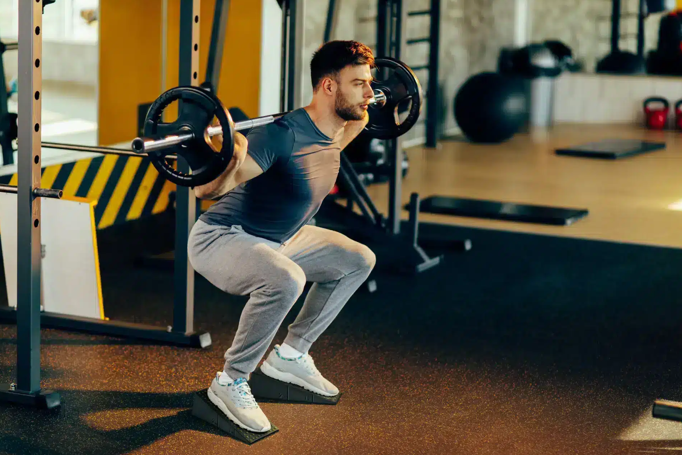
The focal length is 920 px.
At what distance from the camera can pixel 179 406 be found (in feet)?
8.65

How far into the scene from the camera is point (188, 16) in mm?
2963

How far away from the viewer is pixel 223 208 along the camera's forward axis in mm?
2512

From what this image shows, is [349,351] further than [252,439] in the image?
Yes

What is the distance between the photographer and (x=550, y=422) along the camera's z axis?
8.59ft

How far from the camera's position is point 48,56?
269 inches

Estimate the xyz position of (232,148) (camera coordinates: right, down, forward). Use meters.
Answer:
(-0.24, -0.17, 2.02)

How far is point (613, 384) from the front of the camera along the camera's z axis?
2.93 meters

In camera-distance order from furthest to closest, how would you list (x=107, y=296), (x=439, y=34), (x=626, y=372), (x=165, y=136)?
(x=439, y=34), (x=107, y=296), (x=626, y=372), (x=165, y=136)

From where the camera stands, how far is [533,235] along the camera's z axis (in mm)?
5022

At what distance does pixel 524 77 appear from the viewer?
9731mm

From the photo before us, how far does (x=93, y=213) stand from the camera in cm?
312

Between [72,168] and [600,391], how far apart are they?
292cm

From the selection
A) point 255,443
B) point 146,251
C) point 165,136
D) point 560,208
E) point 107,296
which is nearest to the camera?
point 165,136

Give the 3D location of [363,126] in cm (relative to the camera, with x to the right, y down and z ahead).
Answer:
(7, -30, 276)

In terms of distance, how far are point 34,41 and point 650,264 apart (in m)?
3.15

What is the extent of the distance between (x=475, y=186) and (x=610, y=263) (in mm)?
2034

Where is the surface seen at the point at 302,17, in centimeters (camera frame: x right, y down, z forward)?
(-16, -87, 384)

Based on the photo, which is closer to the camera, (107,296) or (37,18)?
(37,18)

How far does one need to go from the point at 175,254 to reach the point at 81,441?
2.94ft

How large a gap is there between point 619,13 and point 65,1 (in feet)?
22.1

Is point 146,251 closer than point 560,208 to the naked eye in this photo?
Yes

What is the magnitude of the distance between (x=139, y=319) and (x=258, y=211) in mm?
1229
